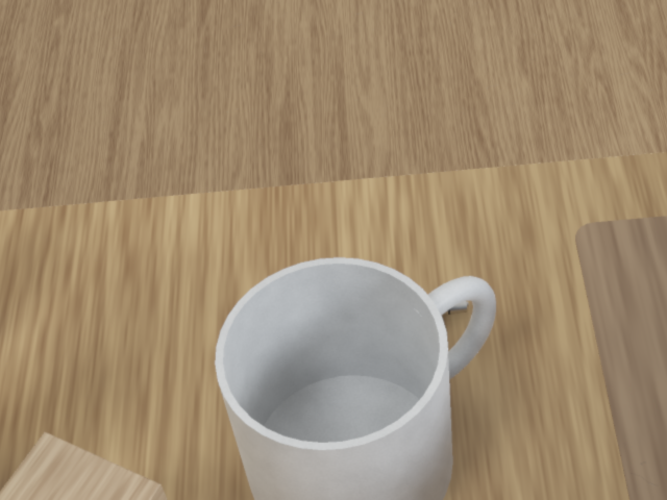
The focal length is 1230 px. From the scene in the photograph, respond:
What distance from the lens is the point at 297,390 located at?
559mm

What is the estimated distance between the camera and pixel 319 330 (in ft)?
1.752

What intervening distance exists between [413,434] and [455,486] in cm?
7.8

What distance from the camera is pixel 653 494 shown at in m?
0.514

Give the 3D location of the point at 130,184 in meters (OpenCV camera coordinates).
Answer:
(-0.284, -0.091, 1.718)

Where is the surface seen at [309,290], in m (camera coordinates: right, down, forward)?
(-0.010, 0.017, 0.512)

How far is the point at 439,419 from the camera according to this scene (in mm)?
475

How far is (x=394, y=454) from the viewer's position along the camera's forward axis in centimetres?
45.9

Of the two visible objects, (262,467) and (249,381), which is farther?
(249,381)

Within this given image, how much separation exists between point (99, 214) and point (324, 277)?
187 mm

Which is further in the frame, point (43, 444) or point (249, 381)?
point (249, 381)

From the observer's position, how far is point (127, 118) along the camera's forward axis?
1806 mm

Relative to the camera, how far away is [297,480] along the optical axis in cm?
46.8

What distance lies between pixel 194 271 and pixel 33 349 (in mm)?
87

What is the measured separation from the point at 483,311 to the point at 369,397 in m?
0.070

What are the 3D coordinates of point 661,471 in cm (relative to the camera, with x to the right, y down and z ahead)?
(13.8, 9.4, 52.1)

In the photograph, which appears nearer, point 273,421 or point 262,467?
point 262,467

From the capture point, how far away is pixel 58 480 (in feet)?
1.492

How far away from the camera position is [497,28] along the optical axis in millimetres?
1853

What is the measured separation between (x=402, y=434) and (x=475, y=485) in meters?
0.087
